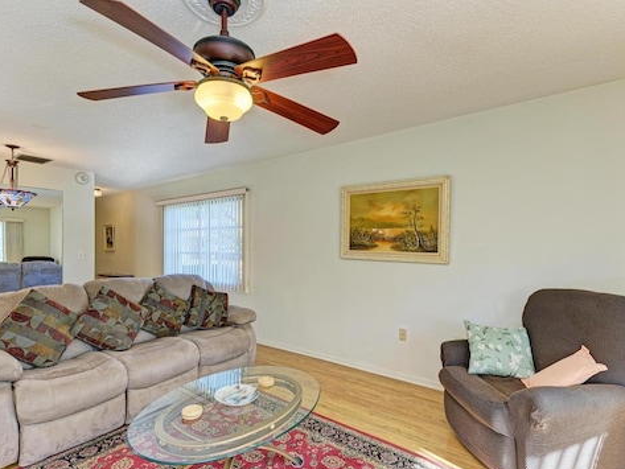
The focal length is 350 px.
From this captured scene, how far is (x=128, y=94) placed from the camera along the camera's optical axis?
163 centimetres

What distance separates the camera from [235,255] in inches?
192

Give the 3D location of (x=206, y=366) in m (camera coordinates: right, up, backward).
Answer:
(-0.92, -1.14, -2.94)

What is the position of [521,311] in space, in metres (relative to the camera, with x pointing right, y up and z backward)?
(1.65, -0.62, -2.92)

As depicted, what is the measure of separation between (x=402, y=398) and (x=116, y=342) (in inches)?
94.7

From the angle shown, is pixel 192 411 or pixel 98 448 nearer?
pixel 192 411

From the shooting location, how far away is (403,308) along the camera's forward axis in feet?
11.4

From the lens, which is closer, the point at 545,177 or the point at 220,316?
the point at 545,177

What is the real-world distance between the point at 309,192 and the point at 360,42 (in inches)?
91.5

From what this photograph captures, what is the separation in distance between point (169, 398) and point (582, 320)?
2577mm

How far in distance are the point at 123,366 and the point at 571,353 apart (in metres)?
2.95

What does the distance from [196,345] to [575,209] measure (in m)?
3.12

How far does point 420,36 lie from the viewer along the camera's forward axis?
6.30 ft

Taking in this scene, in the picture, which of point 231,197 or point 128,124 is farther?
point 231,197

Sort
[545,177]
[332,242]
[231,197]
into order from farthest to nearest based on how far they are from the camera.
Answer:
[231,197] → [332,242] → [545,177]

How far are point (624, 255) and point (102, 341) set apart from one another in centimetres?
383

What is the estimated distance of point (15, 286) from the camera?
4.18 m

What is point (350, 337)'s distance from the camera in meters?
3.83

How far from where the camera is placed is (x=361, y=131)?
11.5 ft

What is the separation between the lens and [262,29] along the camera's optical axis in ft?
5.83

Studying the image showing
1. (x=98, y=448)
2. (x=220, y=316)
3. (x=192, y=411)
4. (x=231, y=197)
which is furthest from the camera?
(x=231, y=197)

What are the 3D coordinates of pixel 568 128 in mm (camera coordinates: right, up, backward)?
(1873, 775, -2736)

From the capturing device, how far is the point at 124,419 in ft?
7.75
